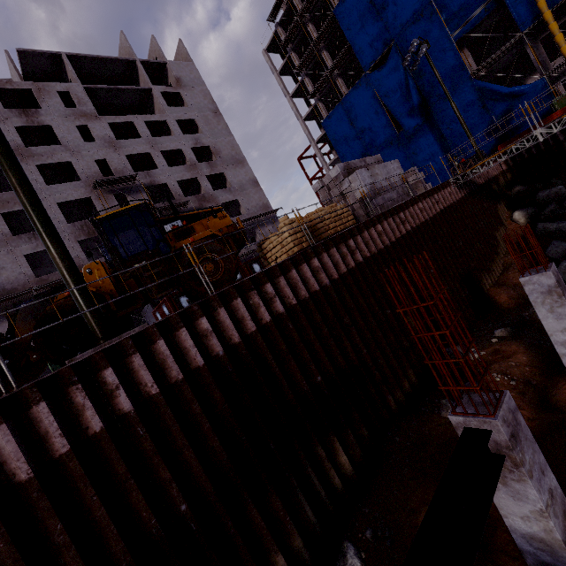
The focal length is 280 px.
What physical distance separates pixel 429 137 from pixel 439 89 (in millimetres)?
4324

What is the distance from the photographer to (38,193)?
25.7 meters

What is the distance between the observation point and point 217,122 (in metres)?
39.4

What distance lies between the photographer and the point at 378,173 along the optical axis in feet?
44.7

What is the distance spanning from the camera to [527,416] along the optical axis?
7.06 meters

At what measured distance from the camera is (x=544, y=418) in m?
6.96

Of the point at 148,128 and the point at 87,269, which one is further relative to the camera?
the point at 148,128

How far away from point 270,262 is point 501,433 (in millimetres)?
9041

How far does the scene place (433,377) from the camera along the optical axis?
9.56 metres

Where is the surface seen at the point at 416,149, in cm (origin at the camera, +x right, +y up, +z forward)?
(1525, 1525, 3222)

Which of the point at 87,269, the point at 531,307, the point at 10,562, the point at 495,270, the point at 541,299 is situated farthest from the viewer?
the point at 495,270

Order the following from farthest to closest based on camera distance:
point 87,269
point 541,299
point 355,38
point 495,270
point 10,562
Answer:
point 355,38, point 495,270, point 87,269, point 541,299, point 10,562

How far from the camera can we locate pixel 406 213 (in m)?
12.7

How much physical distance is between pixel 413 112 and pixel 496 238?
20253 millimetres

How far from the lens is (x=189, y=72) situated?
39188 mm

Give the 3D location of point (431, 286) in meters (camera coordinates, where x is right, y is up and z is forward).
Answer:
(1.88, -0.05, 3.59)

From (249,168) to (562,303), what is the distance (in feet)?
129

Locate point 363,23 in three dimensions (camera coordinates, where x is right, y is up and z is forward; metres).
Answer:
(8.81, 28.58, 31.16)

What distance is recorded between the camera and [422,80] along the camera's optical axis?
2942 cm

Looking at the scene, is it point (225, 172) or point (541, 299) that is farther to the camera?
point (225, 172)

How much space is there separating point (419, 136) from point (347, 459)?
3475cm

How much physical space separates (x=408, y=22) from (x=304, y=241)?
32.6 m

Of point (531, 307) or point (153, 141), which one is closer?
point (531, 307)
